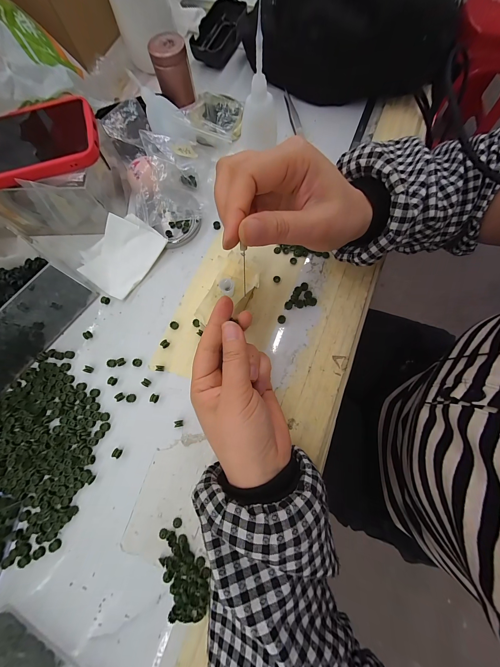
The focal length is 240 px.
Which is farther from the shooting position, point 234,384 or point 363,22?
point 363,22

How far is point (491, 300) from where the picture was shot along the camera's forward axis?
962 mm

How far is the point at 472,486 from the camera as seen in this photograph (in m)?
0.169

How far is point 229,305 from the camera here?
0.189m

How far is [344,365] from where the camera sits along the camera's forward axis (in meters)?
0.249

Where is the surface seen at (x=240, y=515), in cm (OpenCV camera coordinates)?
(-0.6, 10.9, 14.4)

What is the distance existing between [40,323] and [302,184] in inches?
12.18

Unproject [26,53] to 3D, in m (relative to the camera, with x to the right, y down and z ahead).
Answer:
(-0.241, -0.301, 0.257)

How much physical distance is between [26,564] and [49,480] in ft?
0.224

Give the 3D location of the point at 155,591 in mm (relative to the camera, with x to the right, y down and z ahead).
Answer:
(-83, 227, 211)

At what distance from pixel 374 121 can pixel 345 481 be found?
0.526 metres

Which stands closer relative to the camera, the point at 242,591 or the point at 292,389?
the point at 242,591

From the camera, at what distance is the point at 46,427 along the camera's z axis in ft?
0.797

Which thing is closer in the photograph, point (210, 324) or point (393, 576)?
point (210, 324)

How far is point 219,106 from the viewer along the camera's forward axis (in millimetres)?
321

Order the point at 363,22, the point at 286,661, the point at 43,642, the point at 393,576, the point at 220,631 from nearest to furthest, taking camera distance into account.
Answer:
the point at 286,661, the point at 220,631, the point at 43,642, the point at 363,22, the point at 393,576

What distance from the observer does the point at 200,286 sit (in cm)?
27.8

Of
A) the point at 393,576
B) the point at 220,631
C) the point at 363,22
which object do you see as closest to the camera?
the point at 220,631

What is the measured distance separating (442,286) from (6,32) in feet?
4.278

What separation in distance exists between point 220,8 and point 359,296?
0.493 meters

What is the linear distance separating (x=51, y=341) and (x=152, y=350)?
0.381 ft

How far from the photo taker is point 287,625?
0.146 metres

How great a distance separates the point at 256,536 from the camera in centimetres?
13.9
